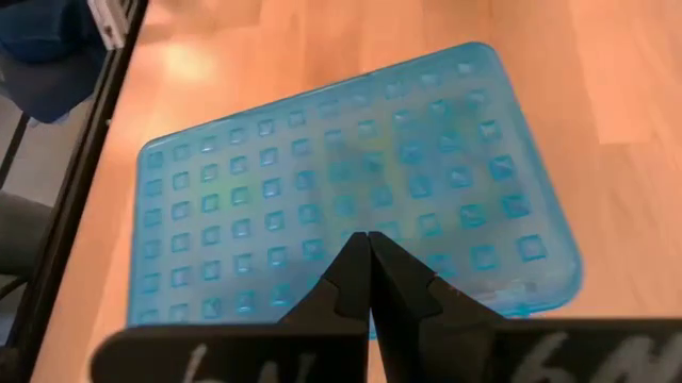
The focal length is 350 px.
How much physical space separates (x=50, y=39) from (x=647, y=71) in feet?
3.369

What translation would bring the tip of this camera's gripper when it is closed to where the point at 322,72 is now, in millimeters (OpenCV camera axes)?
(-22, -111, 158)

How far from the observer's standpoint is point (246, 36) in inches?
12.06

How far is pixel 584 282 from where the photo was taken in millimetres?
170

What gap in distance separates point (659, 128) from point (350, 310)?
21.7 cm

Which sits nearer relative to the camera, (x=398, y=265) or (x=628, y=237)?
(x=398, y=265)

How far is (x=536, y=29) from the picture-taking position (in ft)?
0.742

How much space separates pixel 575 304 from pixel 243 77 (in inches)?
10.79

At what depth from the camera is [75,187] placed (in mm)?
294

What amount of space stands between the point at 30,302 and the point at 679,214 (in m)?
0.423

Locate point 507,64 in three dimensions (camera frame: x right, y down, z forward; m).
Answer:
(0.110, -0.083, 0.223)

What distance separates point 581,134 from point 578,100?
0.023 metres

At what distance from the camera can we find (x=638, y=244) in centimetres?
16.9

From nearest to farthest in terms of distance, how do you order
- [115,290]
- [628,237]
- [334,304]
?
[334,304]
[628,237]
[115,290]

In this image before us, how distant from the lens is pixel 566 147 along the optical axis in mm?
195

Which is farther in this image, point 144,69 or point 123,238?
point 144,69

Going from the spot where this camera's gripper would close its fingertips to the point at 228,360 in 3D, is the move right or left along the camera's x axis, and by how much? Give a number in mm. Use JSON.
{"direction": "left", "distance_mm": 22}

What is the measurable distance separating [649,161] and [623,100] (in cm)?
3.8

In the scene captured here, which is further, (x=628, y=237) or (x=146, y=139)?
(x=146, y=139)

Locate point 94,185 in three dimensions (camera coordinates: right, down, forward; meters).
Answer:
(-0.208, -0.006, 0.296)

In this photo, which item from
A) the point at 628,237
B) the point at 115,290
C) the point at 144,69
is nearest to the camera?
the point at 628,237

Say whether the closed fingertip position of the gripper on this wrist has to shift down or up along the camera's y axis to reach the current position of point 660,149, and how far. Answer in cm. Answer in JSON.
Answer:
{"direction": "up", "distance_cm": 4.1}

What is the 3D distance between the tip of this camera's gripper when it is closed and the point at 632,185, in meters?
0.160

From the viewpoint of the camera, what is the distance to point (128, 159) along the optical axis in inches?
11.63

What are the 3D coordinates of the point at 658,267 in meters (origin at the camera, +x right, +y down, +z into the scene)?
(0.152, 0.035, 0.164)

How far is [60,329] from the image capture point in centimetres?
25.4

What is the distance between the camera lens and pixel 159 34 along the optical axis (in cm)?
34.6
